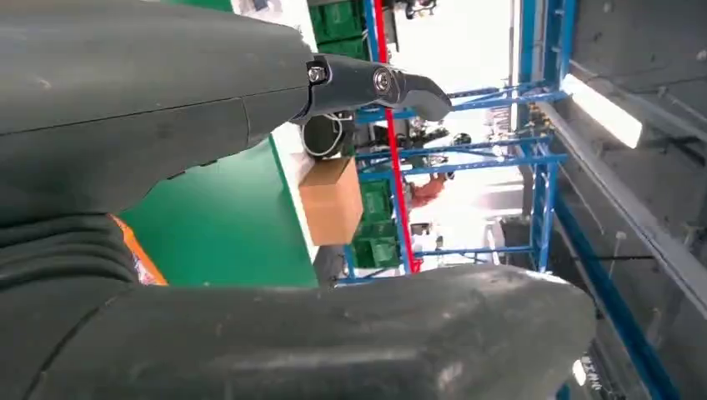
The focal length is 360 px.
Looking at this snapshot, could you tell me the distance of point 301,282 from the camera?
997 millimetres

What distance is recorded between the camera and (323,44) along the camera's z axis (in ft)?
7.462

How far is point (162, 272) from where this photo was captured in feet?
1.626

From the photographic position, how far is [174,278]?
0.518 metres

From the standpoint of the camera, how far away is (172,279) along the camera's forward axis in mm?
513

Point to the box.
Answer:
(332, 200)
